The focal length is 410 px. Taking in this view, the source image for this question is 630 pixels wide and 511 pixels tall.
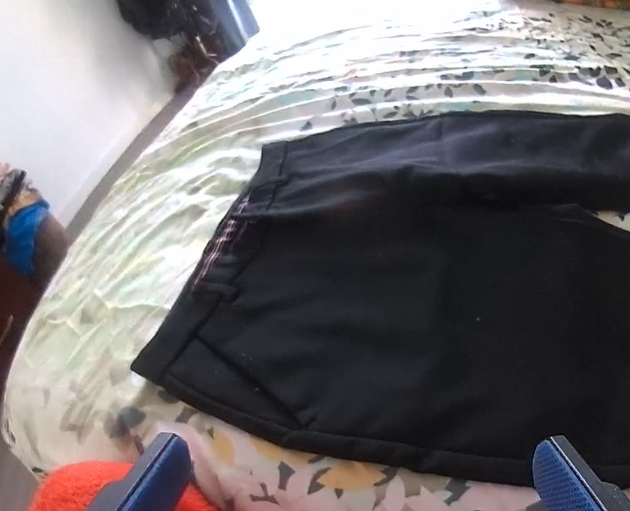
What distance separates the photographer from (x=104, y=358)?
381 mm

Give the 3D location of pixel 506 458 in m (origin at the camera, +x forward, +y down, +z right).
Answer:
(0.195, 0.112, 0.107)

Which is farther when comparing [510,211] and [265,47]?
[265,47]

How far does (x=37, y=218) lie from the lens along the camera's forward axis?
1.274m

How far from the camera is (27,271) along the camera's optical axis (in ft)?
4.094

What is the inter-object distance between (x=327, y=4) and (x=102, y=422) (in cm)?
126.7

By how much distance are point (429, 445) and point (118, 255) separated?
1.483 ft

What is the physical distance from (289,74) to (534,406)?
2.372ft

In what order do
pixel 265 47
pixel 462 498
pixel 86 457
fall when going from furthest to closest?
1. pixel 265 47
2. pixel 86 457
3. pixel 462 498

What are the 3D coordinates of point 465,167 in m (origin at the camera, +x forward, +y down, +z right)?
(0.345, -0.081, 0.130)

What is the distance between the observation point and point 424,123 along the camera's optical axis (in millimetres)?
474

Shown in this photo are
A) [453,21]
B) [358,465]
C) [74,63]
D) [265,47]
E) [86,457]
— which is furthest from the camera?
[74,63]

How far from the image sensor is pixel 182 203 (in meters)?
0.539

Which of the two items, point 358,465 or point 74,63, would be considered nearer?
point 358,465

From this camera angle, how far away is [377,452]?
0.716ft

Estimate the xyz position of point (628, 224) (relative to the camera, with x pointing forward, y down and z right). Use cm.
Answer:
(29.0, -3.8, 27.2)

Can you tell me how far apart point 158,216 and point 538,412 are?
1.644 feet

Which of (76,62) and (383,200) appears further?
(76,62)

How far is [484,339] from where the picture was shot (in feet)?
0.824

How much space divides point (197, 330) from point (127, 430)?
105mm

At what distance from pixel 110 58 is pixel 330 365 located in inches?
94.51

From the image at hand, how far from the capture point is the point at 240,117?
665mm

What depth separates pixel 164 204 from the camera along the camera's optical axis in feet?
1.815
